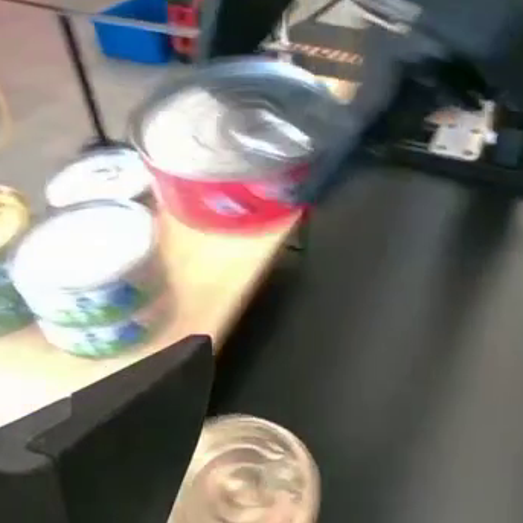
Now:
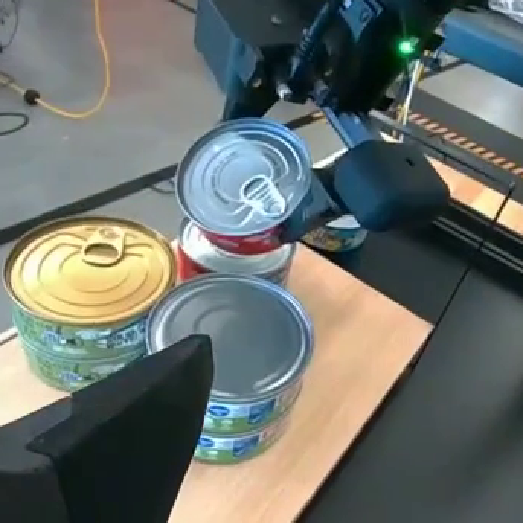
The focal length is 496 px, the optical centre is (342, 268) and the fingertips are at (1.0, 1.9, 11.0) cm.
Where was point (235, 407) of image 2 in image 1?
[95, 296]
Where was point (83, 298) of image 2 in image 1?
out of view
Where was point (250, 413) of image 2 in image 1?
[113, 299]
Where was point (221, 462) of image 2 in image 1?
[117, 354]
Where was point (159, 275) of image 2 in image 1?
[15, 220]
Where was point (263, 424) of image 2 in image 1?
[134, 308]
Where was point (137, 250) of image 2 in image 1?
out of view
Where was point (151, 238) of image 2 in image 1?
[3, 195]
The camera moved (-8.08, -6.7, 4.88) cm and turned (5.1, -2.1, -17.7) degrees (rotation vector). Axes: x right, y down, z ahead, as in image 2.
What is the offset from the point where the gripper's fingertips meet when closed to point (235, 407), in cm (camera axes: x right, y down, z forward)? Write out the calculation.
In image 1: (95, 296)
Lens distortion: small
Corrected for the turn = (95, 296) rotated by (-5.1, 2.1, 17.7) degrees = (113, 266)
Disparity in y = 266 - 407 = -141 px
Pixels from centre = 266 - 268 = -2 px
Depth = (focal length * move down - pixels from centre * move ahead) / disparity = (496 * (-6.7) - (-2) * 4.88) / (-141) = (-3323.2 - (-9.76)) / (-141) = -3313.44 / (-141) = 23.5 cm
Right of the camera = (x - centre x) * depth / focal length = (235 - 342) * 23.5 / 496 = -5.1 cm
Down from the camera = (y - centre y) * depth / focal length = (407 - 268) * 23.5 / 496 = 6.6 cm
From the fingertips = (right, down, depth) - fingertips = (-5.1, 6.6, 23.5) - (1.0, 1.9, 11.0) = (-6.1, 4.7, 12.5) cm
Between the fingers? no
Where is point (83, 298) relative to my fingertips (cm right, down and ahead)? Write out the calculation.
In image 1: out of view, so can't triangulate
Depth: about 24.7 cm
Right of the camera: about -13.1 cm
Down from the camera: about 1.5 cm
From the fingertips = (right, down, depth) - fingertips = (-13.1, 1.5, 24.7) - (1.0, 1.9, 11.0) = (-14.1, -0.4, 13.7) cm
Between the fingers? no
